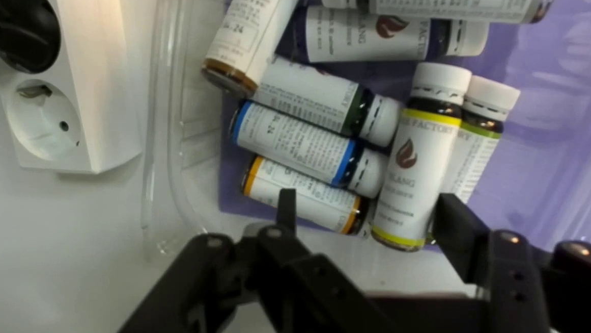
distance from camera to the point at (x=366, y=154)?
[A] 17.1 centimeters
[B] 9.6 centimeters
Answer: A
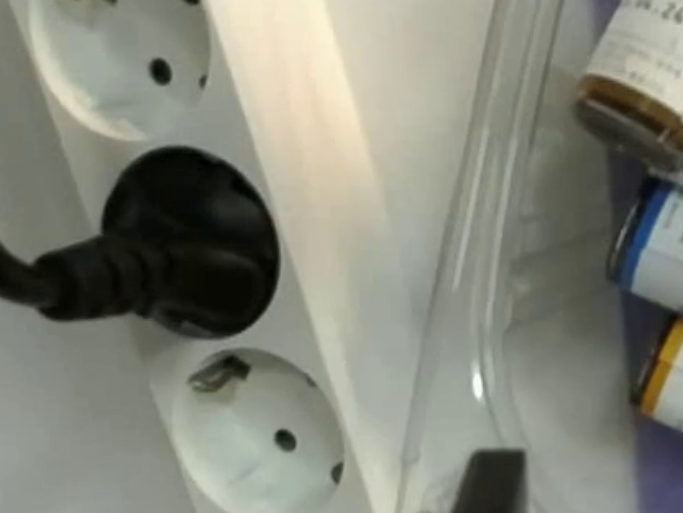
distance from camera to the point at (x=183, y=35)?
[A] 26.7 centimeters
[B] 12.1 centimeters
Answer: A
